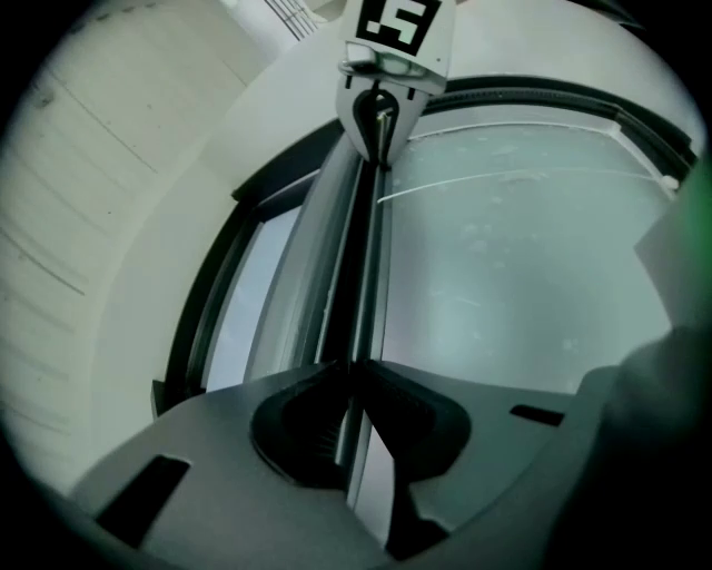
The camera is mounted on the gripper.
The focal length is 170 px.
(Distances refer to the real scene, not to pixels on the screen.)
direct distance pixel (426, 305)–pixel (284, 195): 0.731 m
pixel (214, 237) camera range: 0.620 m
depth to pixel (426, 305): 0.176 m
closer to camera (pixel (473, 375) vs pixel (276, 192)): pixel (473, 375)
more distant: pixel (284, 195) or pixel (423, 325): pixel (284, 195)
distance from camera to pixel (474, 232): 0.183 m
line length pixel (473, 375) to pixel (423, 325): 0.070 m
